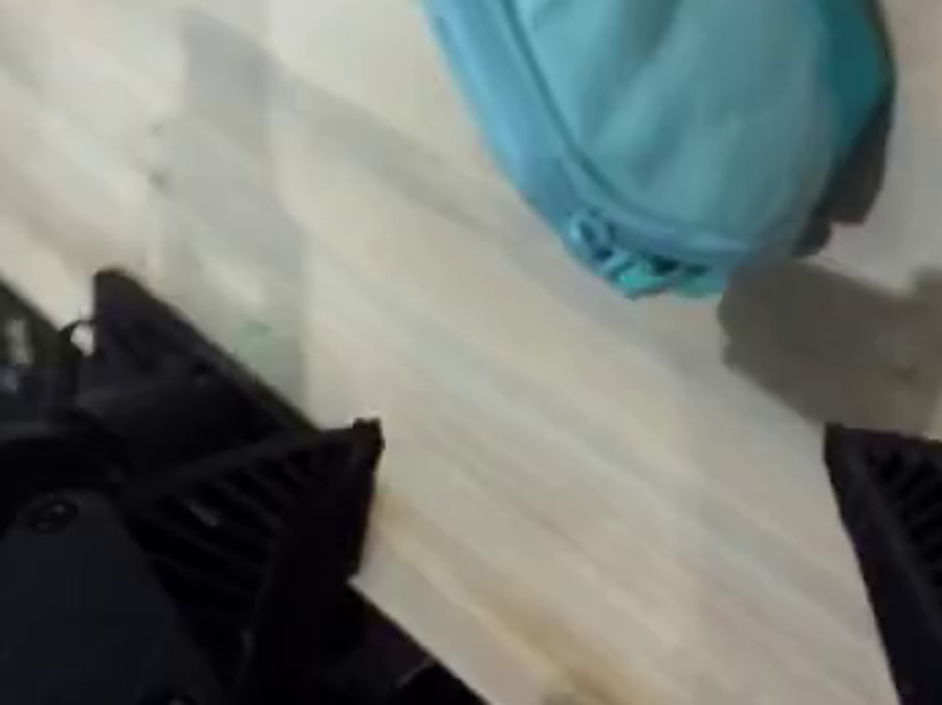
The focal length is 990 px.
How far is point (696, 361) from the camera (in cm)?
31.9
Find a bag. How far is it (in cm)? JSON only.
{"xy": [650, 9], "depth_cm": 21.8}
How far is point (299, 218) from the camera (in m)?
0.41
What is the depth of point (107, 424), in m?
0.42
